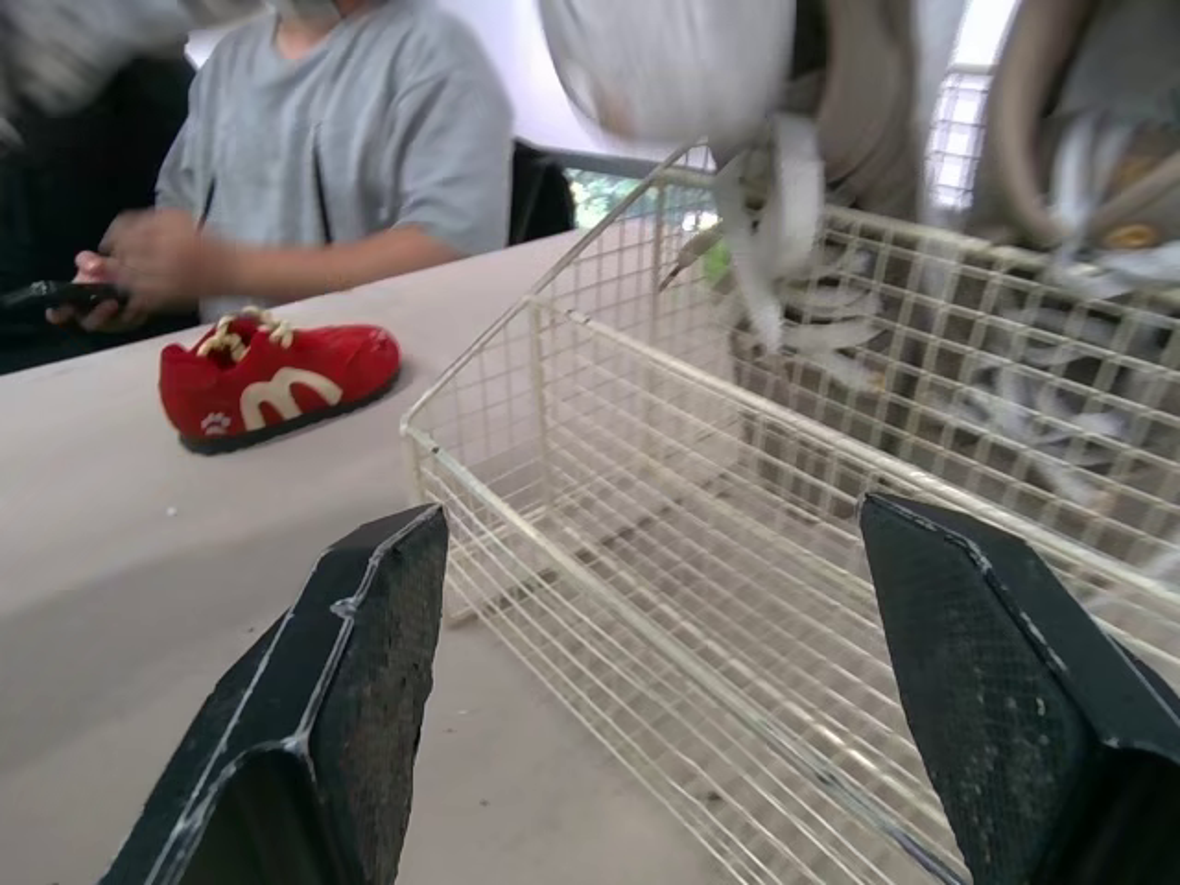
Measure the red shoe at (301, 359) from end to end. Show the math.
Actual span ≈ 14.4 cm
Endpoints: (165, 405), (385, 332)
Span in pixels = √((385 − 165)² + (405 − 332)²) = 232 px
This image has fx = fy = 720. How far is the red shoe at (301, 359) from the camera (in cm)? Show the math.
Depth = focal length × actual span / span in pixels = 720 × 14.4 / 232 = 44.7 cm
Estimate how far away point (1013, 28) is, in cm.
20.0
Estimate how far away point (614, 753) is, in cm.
26.8
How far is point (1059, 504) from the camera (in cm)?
22.4
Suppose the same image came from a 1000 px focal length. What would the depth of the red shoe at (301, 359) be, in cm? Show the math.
Depth = focal length × actual span / span in pixels = 1000 × 14.4 / 232 = 62.1 cm
